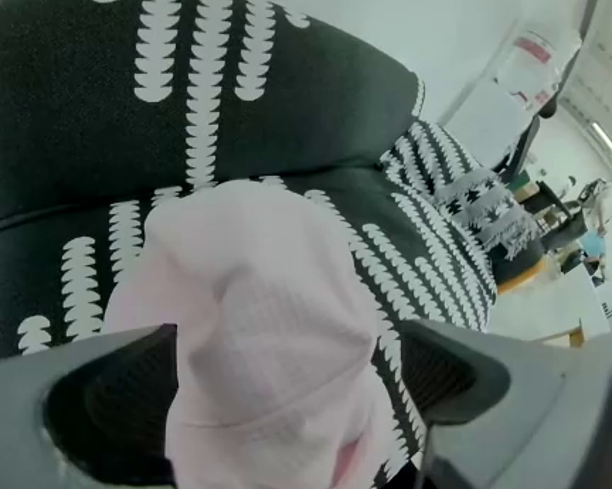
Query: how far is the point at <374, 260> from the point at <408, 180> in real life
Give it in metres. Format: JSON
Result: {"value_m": 0.383}
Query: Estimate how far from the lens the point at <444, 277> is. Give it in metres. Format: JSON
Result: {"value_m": 0.433}
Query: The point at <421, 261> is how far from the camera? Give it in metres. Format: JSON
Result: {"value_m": 0.427}
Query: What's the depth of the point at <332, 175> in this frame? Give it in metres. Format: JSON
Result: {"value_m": 0.484}
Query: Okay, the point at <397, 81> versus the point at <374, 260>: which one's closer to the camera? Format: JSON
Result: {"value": "point at <374, 260>"}
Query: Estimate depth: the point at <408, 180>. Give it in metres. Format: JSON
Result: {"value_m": 0.614}
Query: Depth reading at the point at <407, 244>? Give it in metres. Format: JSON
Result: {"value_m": 0.436}
